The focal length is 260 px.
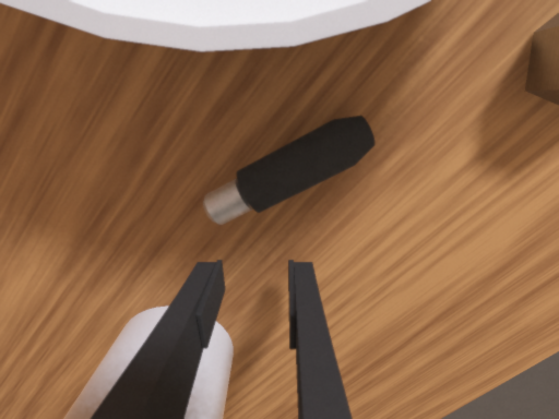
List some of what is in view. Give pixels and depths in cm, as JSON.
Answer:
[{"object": "plug", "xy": [292, 168], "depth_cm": 7.1}]

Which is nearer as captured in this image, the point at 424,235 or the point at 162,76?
the point at 162,76

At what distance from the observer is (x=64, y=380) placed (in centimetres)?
12.3

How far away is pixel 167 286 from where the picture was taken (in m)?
0.10

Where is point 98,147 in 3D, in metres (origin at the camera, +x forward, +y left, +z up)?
(0.082, 0.056, 0.019)

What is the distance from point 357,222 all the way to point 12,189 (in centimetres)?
11.6

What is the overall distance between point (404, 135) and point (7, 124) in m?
0.12

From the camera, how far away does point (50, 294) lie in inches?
4.08

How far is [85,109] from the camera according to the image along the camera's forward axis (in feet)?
0.26

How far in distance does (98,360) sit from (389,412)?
0.14 metres

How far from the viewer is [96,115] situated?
0.257 ft

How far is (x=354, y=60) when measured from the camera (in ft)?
0.24

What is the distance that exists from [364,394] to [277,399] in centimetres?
4.3

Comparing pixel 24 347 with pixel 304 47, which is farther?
pixel 24 347

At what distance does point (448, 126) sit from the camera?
0.08m

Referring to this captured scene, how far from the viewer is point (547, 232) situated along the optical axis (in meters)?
0.10

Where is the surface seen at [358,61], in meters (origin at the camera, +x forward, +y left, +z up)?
(0.074, -0.022, 0.042)

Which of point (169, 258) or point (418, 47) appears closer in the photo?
point (418, 47)
